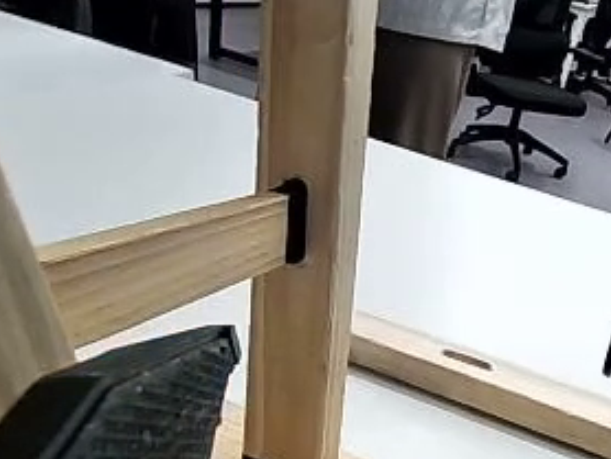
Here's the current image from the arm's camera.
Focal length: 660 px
Query: How far away does the surface at (530, 332) sit from the point where this was shot (centimetres)? Round it. Tell me briefly.
Result: Depth: 44 centimeters.
Query: Tell me the distance from the viewpoint to the surface at (9, 25). [centimetres] Round it. Tell me briefly.
Result: That's 101 centimeters.
Query: Is the surface at (185, 220) further back in the scene than the surface at (289, 337)? (yes/no)
Result: No
Query: How far is the surface at (482, 451) from me, looking through this camera (centimetres)? Round it. Tell me briefly.
Result: The camera is 34 centimeters from the surface at (482, 451).
Query: Please report the distance between the lens and the surface at (300, 341). [centimetres] Round it. Tell me briefly.
Result: The depth is 25 centimeters.
Query: Find the distance between the surface at (185, 220) and the surface at (530, 332). [centimetres] Round it. Tell me briefly.
Result: My estimate is 32 centimeters.
